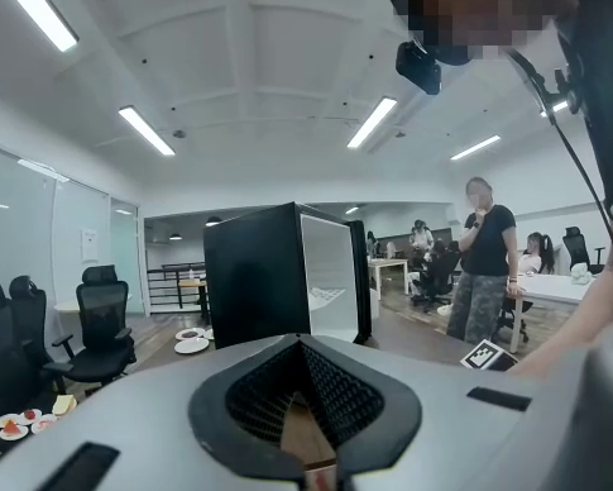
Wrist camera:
<question>Between the surface at (445, 276) and the surface at (255, 123), how far is it? Report lengths in m.</question>
<answer>4.22 metres</answer>
<question>Of the surface at (451, 138) and the surface at (255, 123), which lies nearer to the camera?</question>
<answer>the surface at (255, 123)</answer>
<question>distance camera the surface at (455, 172)
Report lengths in m.</question>
<answer>4.46 metres</answer>
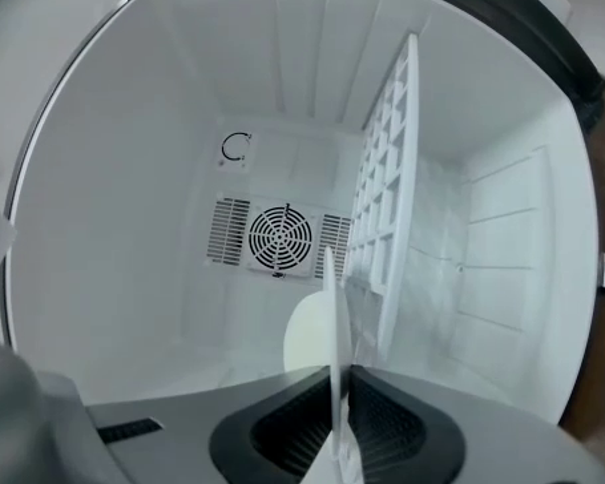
<question>Between the surface at (290, 204) and the surface at (516, 180), how far is it? Report lengths in m.</question>
<answer>0.29 metres</answer>
<question>Of the surface at (386, 345) and the surface at (290, 204), which lies nearer to the camera?</question>
<answer>the surface at (386, 345)</answer>
<question>distance camera the surface at (194, 226)
Report lengths in m.</question>
<answer>0.28 metres</answer>
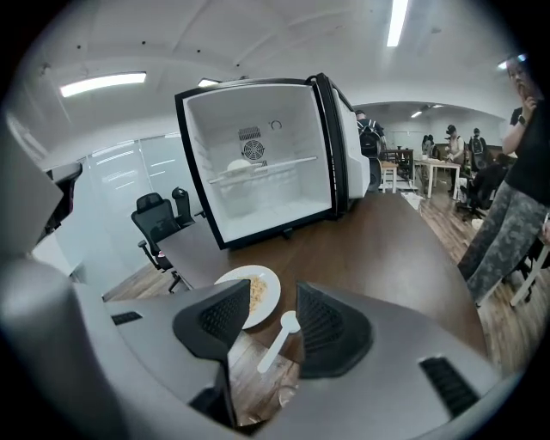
<question>Between the surface at (156, 224) and the surface at (339, 156), how far is it? Report lengths in m.</question>
<answer>1.92 metres</answer>
<question>Of the surface at (339, 156) and the surface at (260, 274), which lies nearer to the camera?</question>
<answer>the surface at (260, 274)</answer>
<question>distance camera the surface at (278, 180)
Report lengths in m.</question>
<answer>0.57 metres</answer>
